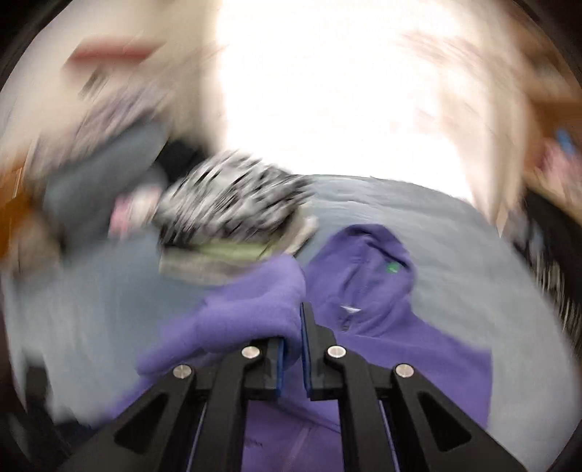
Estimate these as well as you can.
| nearest pick (point (264, 362), point (223, 73)) | Point (264, 362). |
| point (130, 386) z distance from camera | 22.2 cm. |
| distance from point (264, 362) to point (102, 205) | 91.4 cm. |
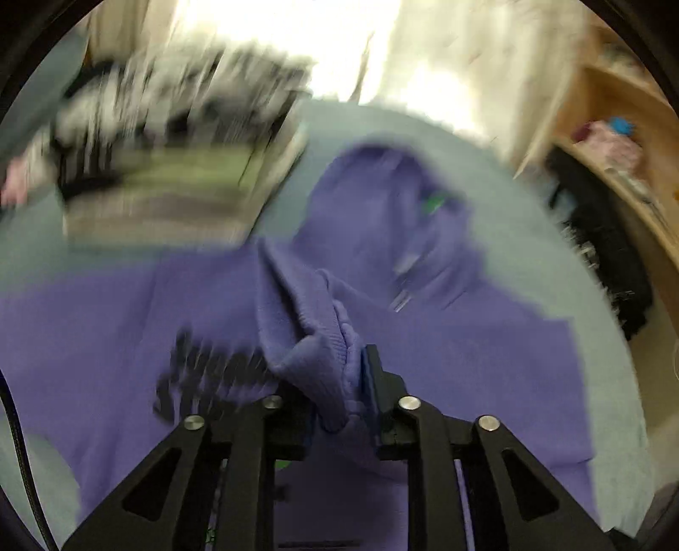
| nearest pick (point (386, 420), point (480, 399)) | Point (386, 420). |
| point (219, 339) z distance from camera | 17.8 cm. |
| distance from point (166, 200) to point (180, 101) | 9.3 cm. |
